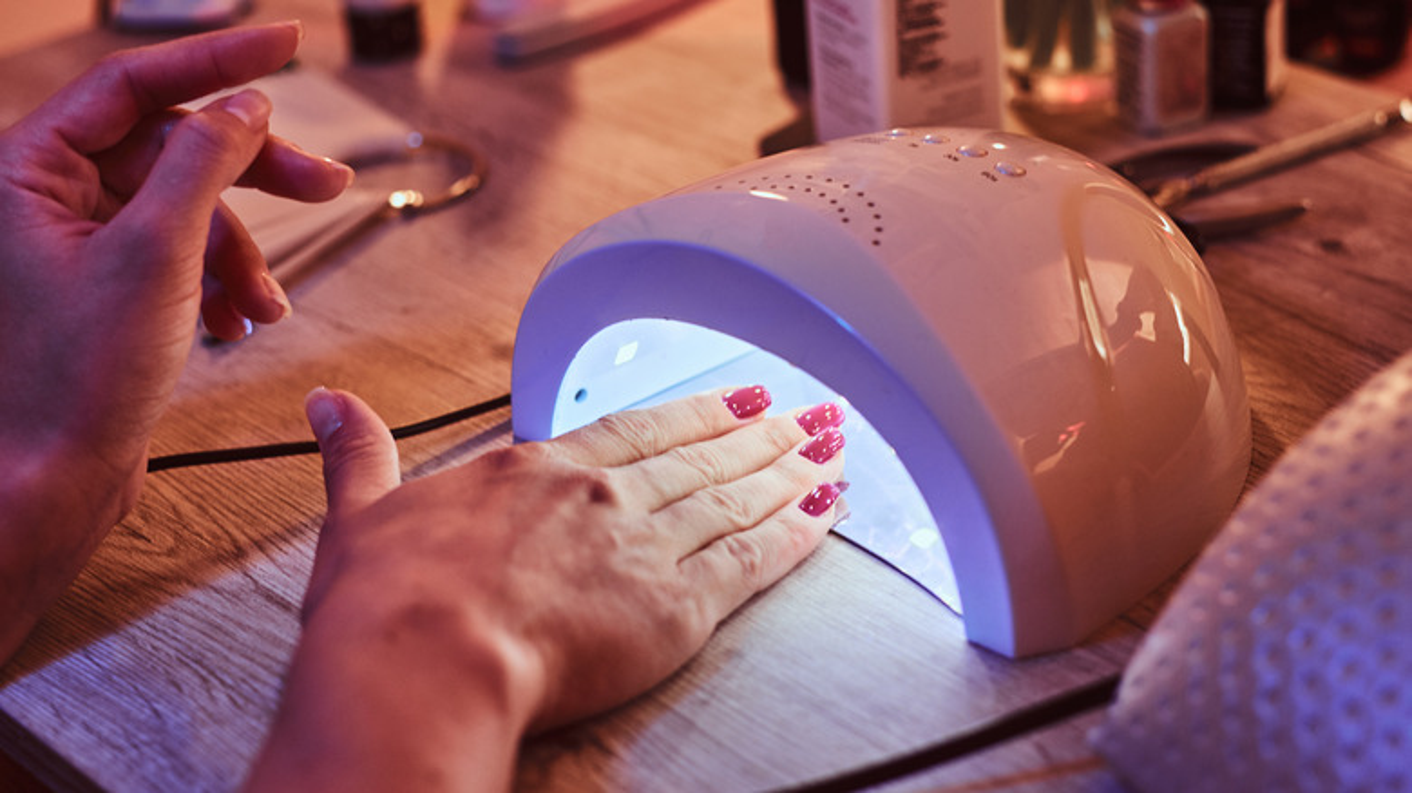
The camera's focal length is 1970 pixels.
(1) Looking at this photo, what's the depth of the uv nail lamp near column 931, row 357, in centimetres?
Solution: Depth: 52.9 centimetres.
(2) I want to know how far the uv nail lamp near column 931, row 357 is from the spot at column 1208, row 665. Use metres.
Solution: About 0.108 metres apart.
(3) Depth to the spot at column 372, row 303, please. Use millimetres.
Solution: Looks like 767 millimetres.
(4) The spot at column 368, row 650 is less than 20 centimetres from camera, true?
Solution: no
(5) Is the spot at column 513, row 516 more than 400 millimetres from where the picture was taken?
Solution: yes
